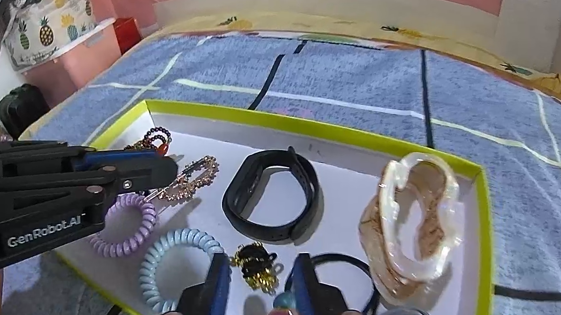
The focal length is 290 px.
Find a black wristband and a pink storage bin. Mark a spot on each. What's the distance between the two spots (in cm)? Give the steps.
Black wristband: at (246, 180), depth ≈ 18.1 cm
Pink storage bin: at (95, 51), depth ≈ 110.9 cm
Difference across the image ≈ 99.6 cm
Depth difference = 110.9 − 18.1 = 92.8 cm
Distance = √(difference across the image² + depth difference²) = √(99.6² + 92.8²) = 136.1 cm
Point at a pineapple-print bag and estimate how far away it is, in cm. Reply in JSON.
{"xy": [55, 13], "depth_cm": 86.4}
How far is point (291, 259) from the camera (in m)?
0.159
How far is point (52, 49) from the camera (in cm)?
94.1
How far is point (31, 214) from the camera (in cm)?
8.4
